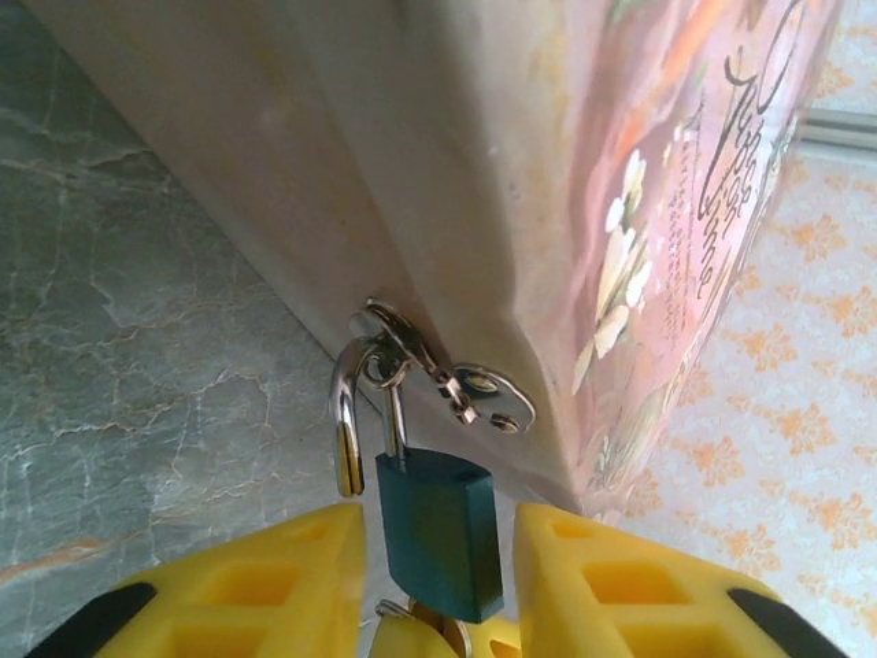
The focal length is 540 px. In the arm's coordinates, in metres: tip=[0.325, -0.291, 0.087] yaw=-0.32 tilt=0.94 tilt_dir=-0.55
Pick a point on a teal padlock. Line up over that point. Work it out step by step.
Teal padlock: at (436, 532)
Spot straight below the gripper: (438, 529)
Gap right in the image ≈ -0.003 m
Gap up in the image ≈ 0.004 m
Image right, in the arm's axes = (cos(yaw), sin(yaw)) = (cos(-0.32), sin(-0.32)) = (0.949, -0.315)
Image up, in the arm's axes = (-sin(yaw), cos(yaw)) = (0.315, 0.949)
Move = gap right × image right + gap up × image up = -0.003 × (0.949, -0.315) + 0.004 × (0.315, 0.949) = (-0.002, 0.005) m
New position = tip + move = (0.325, -0.291) + (-0.002, 0.005) = (0.323, -0.286) m
Length of the move = √((-0.002)² + 0.005²) = 0.005 m
Already lined up (within 0.02 m)? 0.005 < 0.02, so yes
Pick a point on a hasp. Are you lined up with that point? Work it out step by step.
Hasp: at (473, 391)
Spot straight below the gripper: (438, 529)
Gap right in the image ≈ 0.012 m
Gap up in the image ≈ 0.023 m
Image right, in the arm's axes = (cos(yaw), sin(yaw)) = (cos(-0.32), sin(-0.32)) = (0.949, -0.315)
Image up, in the arm's axes = (-sin(yaw), cos(yaw)) = (0.315, 0.949)
Move = gap right × image right + gap up × image up = 0.012 × (0.949, -0.315) + 0.023 × (0.315, 0.949) = (0.019, 0.018) m
New position = tip + move = (0.325, -0.291) + (0.019, 0.018) = (0.344, -0.273) m
Length of the move = √(0.019² + 0.018²) = 0.026 m
Lined up (within 0.02 m)? 0.026 ≥ 0.02, so no
